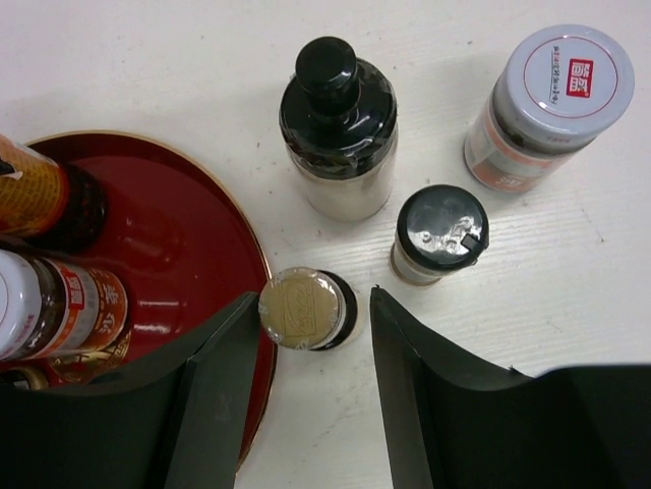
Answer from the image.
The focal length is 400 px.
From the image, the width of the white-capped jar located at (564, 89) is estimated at 6 centimeters.
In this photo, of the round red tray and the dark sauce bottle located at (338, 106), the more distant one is the round red tray.
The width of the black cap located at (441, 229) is 4 centimeters.
